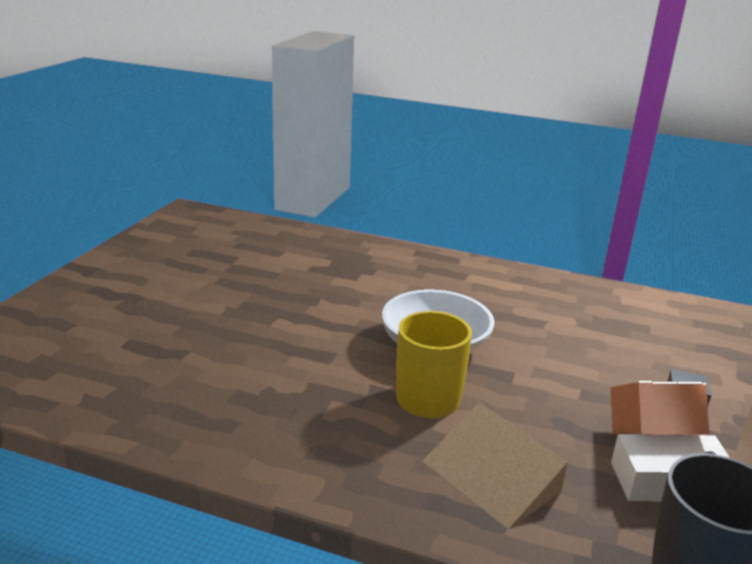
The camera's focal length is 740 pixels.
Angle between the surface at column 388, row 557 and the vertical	0°
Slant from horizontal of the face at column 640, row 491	90°
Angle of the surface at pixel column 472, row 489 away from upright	64°
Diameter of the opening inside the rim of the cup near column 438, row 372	3 inches
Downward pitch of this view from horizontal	28°
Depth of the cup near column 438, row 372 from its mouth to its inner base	3 inches
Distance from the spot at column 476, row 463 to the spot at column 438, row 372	4 inches
